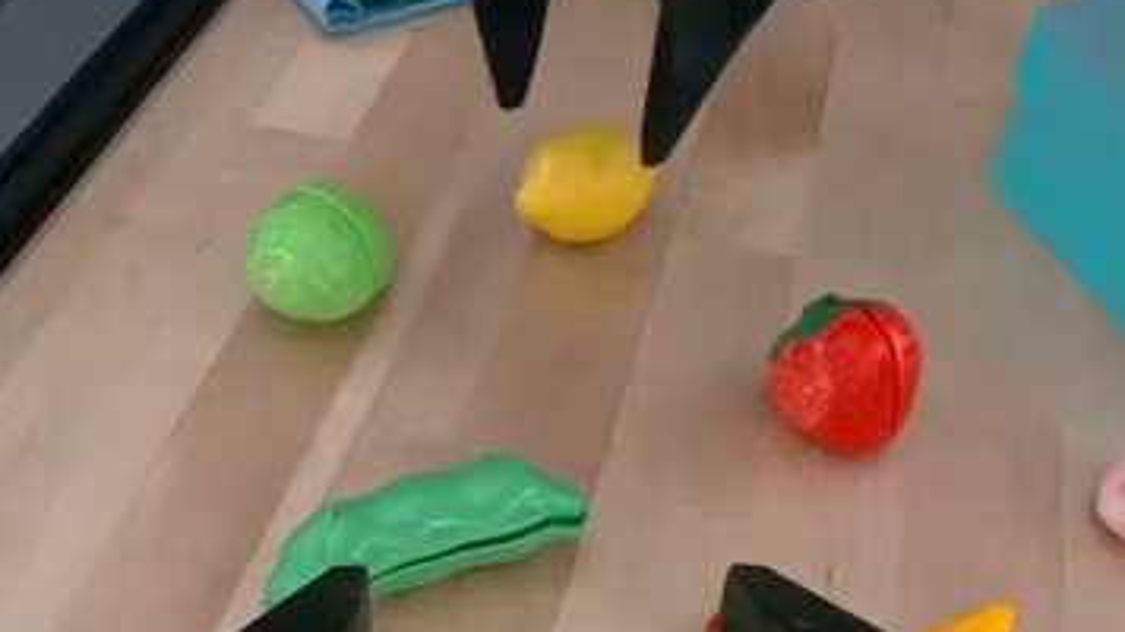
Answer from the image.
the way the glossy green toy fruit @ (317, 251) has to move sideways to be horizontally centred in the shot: right.
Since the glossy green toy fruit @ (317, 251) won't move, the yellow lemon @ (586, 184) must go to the left in the image to meet it.
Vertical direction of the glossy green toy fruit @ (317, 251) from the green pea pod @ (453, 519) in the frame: up
